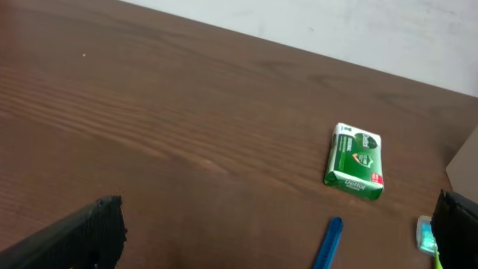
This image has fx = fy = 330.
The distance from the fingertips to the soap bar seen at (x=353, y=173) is 252 millimeters.
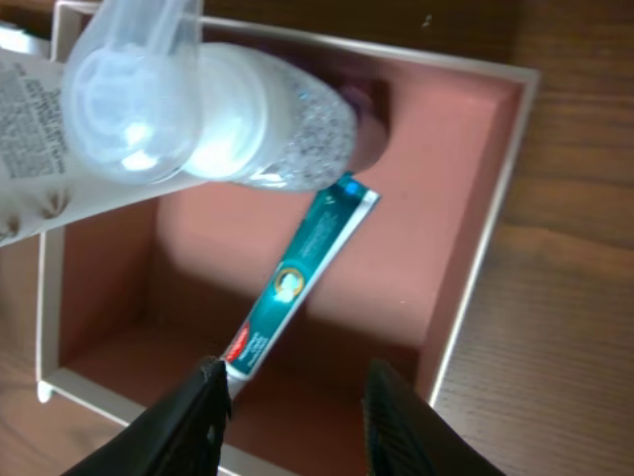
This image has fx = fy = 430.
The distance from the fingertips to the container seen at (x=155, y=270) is 226 millimeters.
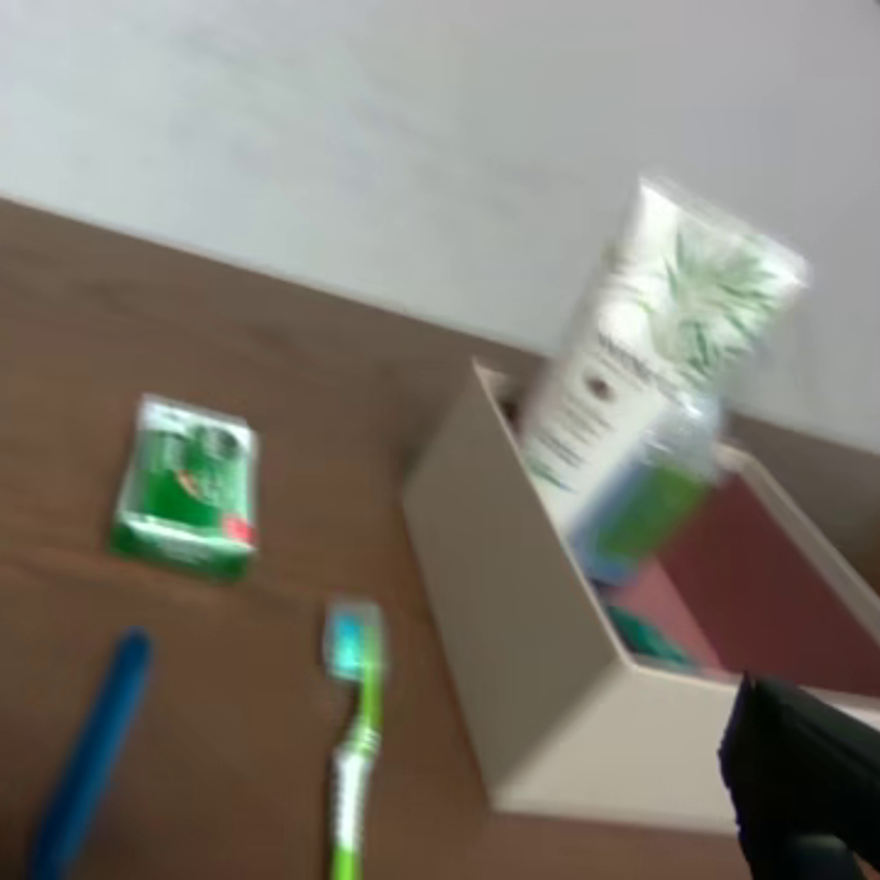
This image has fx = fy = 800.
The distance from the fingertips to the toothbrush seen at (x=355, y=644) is 253 millimeters.
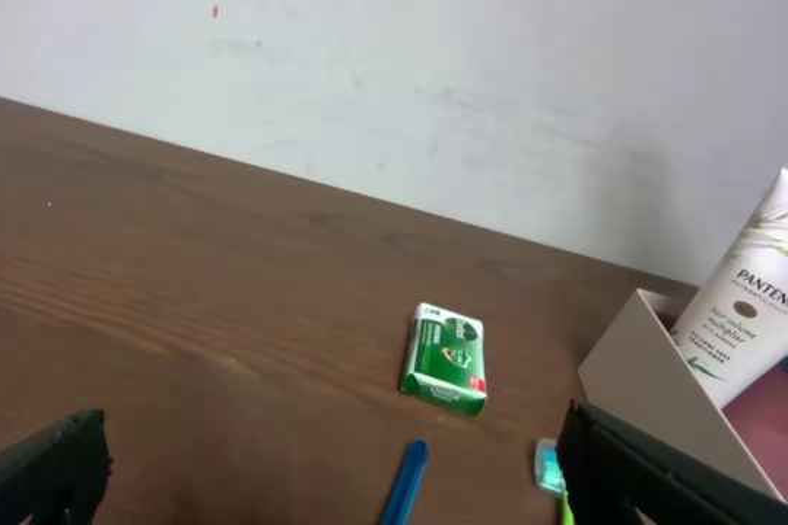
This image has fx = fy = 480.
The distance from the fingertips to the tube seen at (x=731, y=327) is 324 millimeters.
